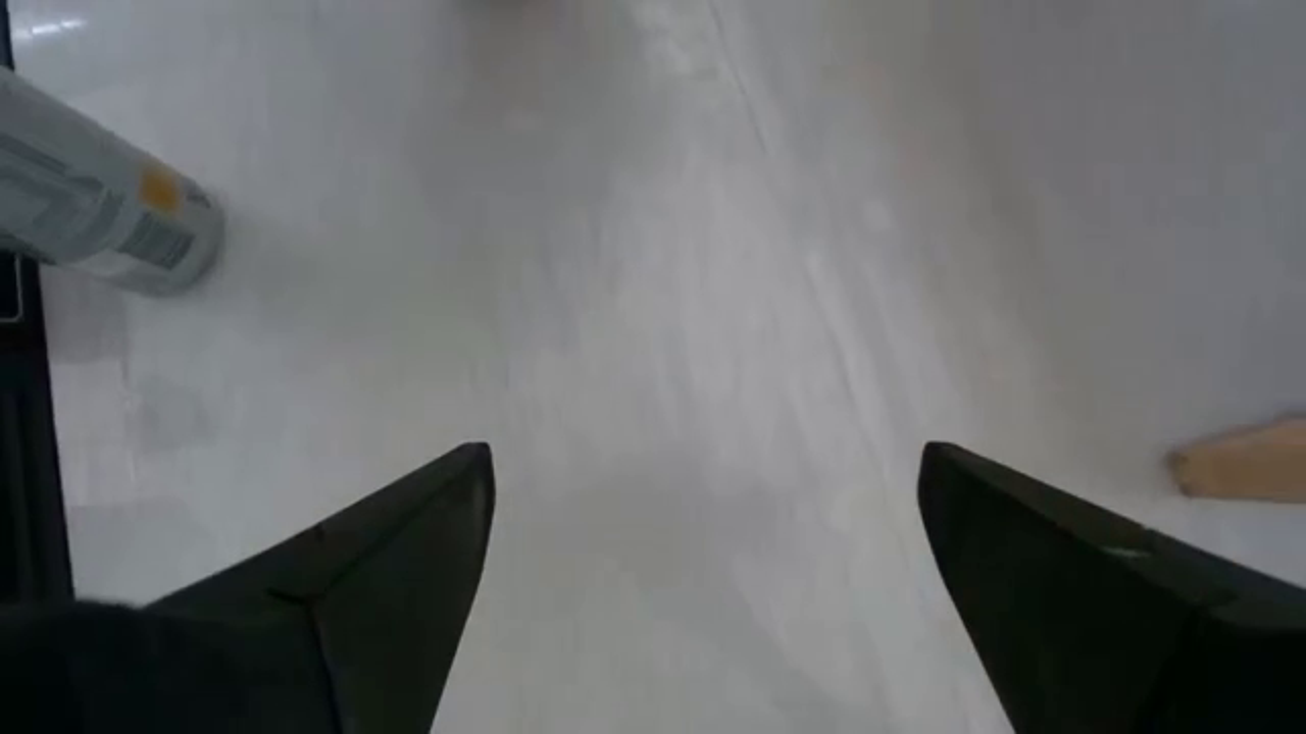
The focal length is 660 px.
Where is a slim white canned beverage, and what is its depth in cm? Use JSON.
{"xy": [107, 215], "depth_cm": 24.3}
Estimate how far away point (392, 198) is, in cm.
31.1
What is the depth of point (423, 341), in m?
0.300
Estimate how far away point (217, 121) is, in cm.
32.1
